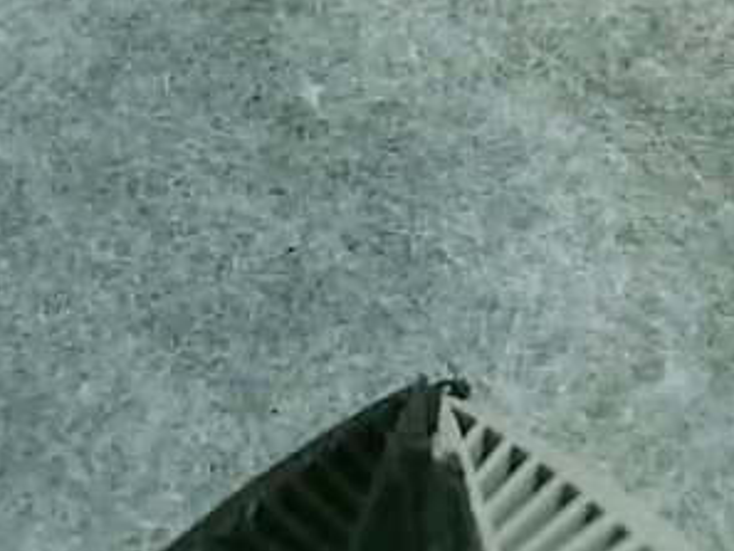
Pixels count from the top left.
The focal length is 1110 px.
From the spot at (55, 403), how far is the spot at (85, 25) (inches)?
2.6 inches

Need to know how much deeper the spot at (8, 114) is than the spot at (223, 549). In inches, please.
3.8 inches

In this picture, how far from the camera is the spot at (132, 290) (inches)?
7.4 inches

Estimate the distance from the camera to the spot at (55, 403). In inches, please.
7.3 inches

How much distance separates the camera from the spot at (364, 324) (inches)?
7.3 inches

For this image, determine the depth of the spot at (451, 16). In inches, please.
7.8 inches

How far away does the spot at (85, 25) sit from the point where this was shot (inches)?
8.0 inches

In three-dimensional space, how far apart are the spot at (364, 324) and the spot at (132, 290) (inches)?
1.5 inches

